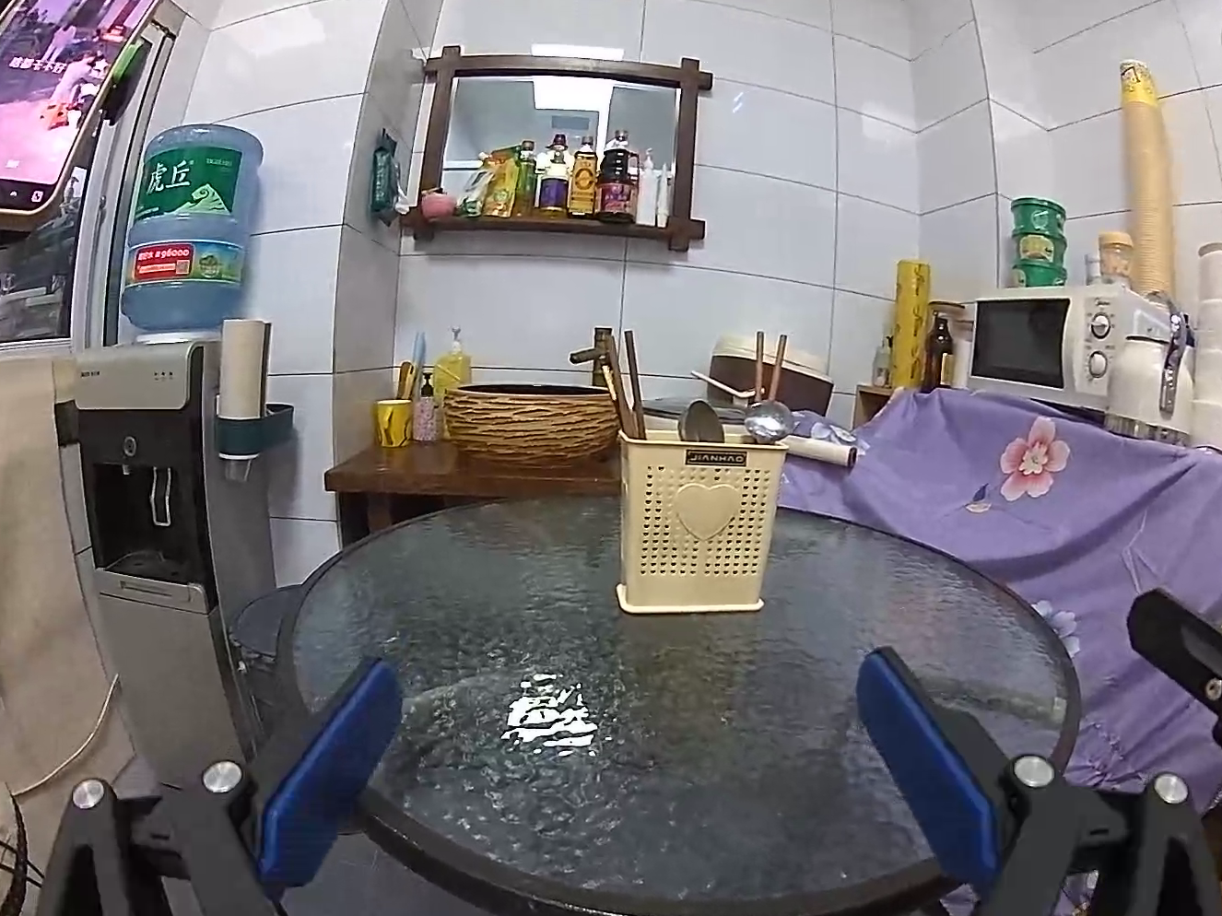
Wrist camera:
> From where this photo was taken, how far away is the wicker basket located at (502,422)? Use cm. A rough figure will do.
103
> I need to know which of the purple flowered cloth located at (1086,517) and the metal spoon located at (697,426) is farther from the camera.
purple flowered cloth
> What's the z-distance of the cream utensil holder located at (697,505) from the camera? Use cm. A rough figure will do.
49
